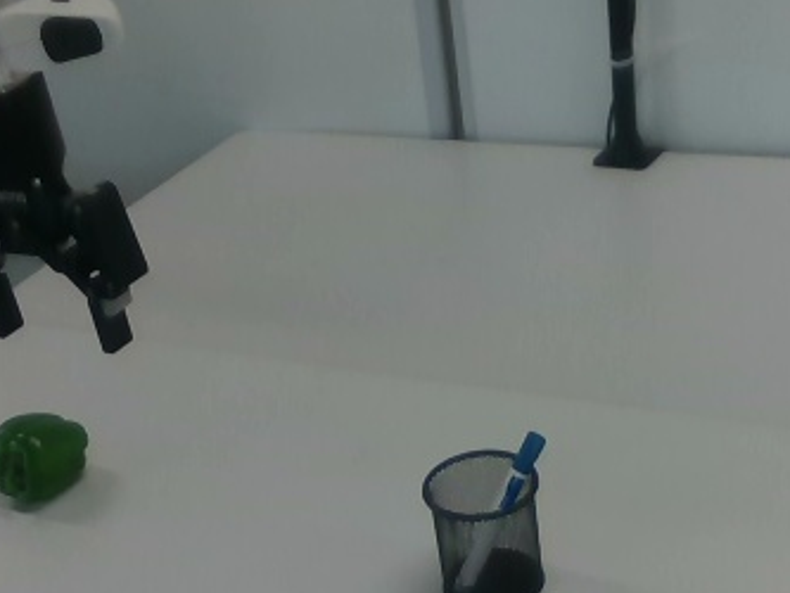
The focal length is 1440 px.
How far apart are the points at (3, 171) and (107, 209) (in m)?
0.060
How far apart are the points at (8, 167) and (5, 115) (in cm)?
2.9
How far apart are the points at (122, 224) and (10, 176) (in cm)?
6.7
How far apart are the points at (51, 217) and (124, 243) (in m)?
0.044
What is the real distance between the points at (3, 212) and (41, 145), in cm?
5.5
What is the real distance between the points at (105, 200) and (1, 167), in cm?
6.0
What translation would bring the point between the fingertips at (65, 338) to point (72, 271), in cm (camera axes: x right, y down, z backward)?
1.9, -3.5, 5.8
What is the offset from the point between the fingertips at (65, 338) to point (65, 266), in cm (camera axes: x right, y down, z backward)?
1.6, -3.7, 6.3
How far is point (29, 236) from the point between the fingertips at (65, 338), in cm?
8.5
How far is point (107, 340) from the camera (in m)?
0.870
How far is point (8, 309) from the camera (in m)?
0.921
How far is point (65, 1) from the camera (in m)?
0.796
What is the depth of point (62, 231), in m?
0.852
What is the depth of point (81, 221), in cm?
82.1
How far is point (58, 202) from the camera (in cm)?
83.1
